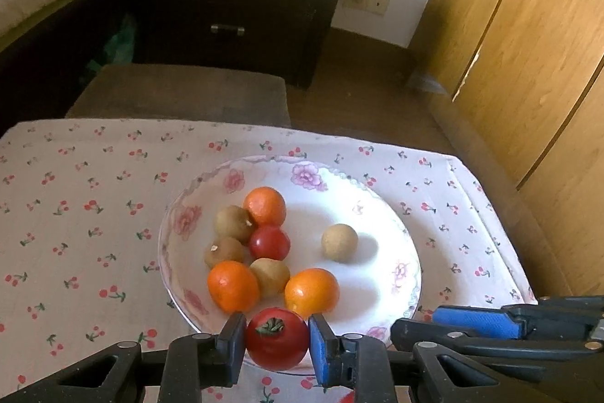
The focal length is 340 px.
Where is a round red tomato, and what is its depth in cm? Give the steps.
Position in the image: (276, 336)
Endpoints: (248, 325), (305, 353)
Span in pixels = √((305 - 248)² + (353 - 325)²) = 64 px
True span ≈ 2.7 cm
Depth = focal length · true span / span in pixels = 340 · 2.7 / 64 = 14.3 cm
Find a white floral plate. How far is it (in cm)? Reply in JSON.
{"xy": [380, 283], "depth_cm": 25.1}
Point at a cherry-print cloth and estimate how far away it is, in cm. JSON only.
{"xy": [37, 270], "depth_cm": 20.8}
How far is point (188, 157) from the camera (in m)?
0.317
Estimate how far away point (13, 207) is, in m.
0.234
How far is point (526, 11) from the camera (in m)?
0.572
